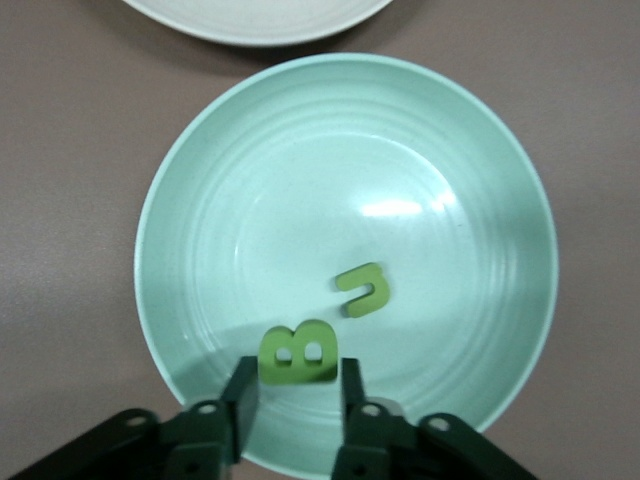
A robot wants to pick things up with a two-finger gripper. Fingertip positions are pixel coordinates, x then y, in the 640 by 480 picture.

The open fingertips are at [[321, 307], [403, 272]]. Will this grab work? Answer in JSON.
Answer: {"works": true}

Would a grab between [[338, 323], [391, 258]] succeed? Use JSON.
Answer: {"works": true}

